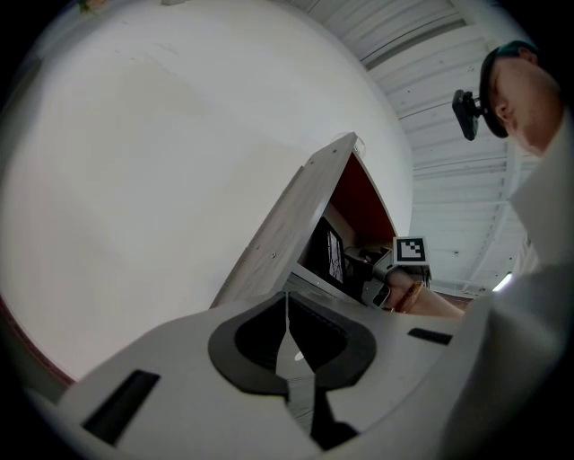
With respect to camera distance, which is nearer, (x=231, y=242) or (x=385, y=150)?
(x=231, y=242)

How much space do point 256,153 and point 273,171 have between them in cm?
5.2

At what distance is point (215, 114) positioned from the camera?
0.206 metres

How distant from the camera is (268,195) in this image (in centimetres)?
27.1

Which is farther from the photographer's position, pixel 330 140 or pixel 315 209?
pixel 330 140

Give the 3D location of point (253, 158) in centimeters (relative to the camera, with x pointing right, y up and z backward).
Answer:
(-6.8, 14.1, -25.2)

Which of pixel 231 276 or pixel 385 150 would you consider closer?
pixel 231 276

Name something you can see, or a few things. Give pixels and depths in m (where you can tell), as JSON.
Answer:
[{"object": "red inner panel", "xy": [360, 203], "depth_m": 0.297}, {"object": "black square marker", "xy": [410, 250]}, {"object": "plain white wall", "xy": [161, 162]}]

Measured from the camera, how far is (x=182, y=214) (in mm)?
193

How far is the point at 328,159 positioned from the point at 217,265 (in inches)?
10.81

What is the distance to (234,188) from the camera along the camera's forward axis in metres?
0.236

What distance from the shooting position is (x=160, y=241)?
0.175 meters

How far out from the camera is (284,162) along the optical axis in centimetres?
28.7

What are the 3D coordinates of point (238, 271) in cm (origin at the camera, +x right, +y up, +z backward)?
(-8.8, -7.8, -23.0)

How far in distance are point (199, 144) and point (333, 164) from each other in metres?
0.238

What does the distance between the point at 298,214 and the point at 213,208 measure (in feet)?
0.491

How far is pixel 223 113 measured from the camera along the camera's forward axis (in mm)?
214

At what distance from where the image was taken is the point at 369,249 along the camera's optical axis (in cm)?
38.9
